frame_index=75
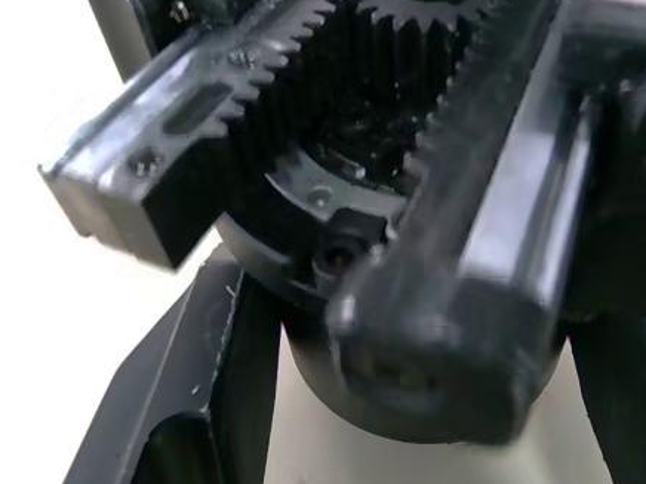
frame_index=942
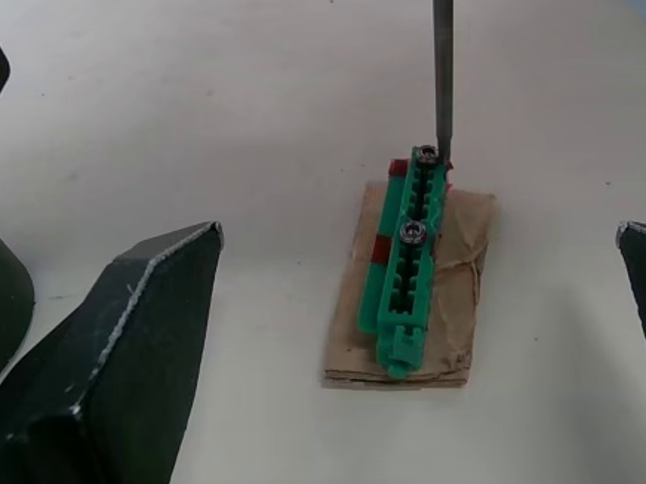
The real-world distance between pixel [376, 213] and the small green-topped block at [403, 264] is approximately 0.9 in.
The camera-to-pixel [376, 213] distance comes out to 5.2 in.
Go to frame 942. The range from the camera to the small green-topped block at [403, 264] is 4.4 in.
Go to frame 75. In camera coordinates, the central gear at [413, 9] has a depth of 2.6 in.
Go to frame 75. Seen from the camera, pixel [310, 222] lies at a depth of 2.4 in.
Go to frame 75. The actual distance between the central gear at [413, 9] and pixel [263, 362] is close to 1.8 in.
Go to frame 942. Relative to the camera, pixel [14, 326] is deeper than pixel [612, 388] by 0.9 in.
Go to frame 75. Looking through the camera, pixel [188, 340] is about 2.7 in away.
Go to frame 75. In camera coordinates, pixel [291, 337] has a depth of 3.1 in.
